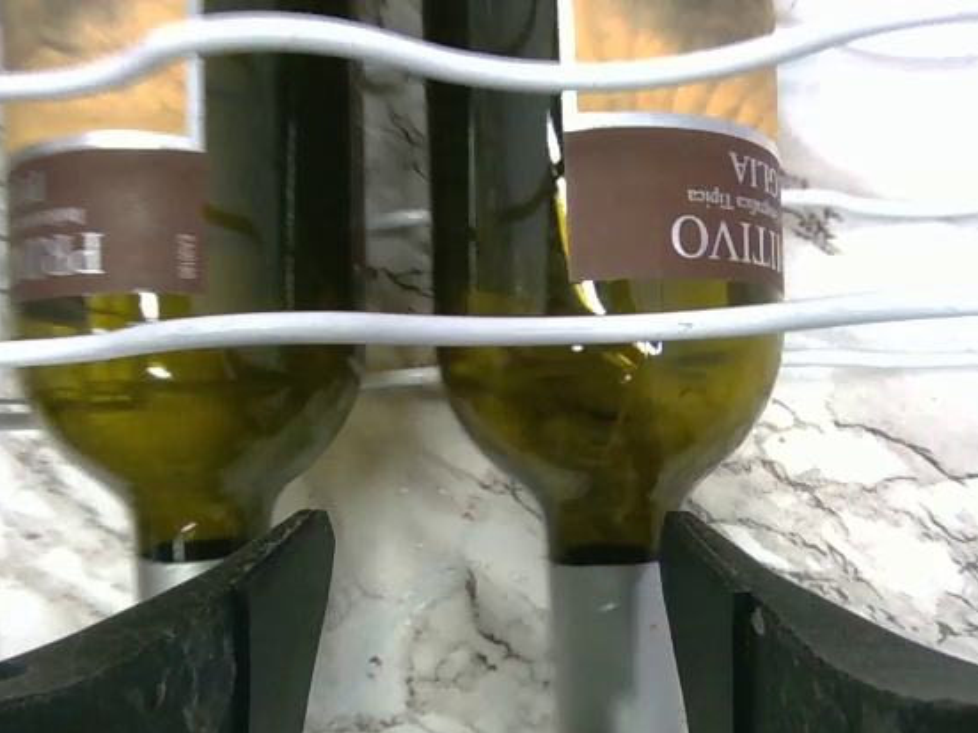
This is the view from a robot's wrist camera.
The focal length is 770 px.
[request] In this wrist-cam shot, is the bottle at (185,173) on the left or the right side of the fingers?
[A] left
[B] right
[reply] [A]
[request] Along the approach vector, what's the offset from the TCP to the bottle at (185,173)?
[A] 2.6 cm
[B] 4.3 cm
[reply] [B]
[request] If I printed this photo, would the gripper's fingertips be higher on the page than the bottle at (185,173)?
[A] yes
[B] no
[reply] [B]
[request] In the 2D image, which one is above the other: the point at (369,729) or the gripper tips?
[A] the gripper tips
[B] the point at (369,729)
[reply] [A]
